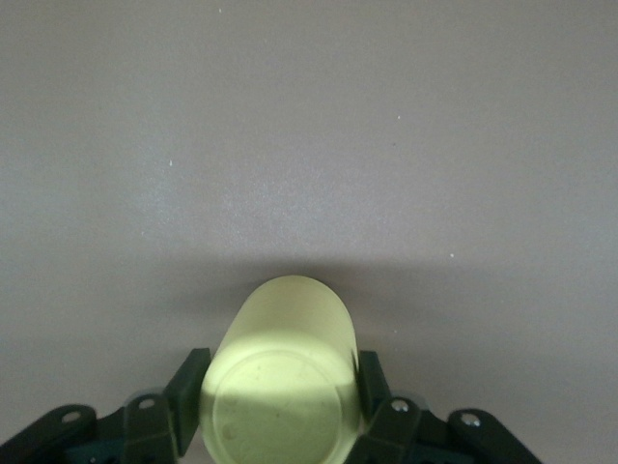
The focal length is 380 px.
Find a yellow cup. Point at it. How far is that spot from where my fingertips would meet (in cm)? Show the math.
Where the fingertips would meet: pixel (286, 369), depth ≈ 16.4 cm
Yellow cup: pixel (280, 400), depth ≈ 12.6 cm
Ahead = object depth - fingertip depth = 12.6 - 16.4 = -3.8 cm
Right of the fingertips ≈ 0.0 cm
Down from the fingertips ≈ -0.3 cm
Distance = √(ahead² + right² + down²) = √((-3.8)² + 0.0² + (-0.3)²) = 3.8 cm
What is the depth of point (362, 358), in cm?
14.5
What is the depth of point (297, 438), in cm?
12.6
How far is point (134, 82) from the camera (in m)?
0.211
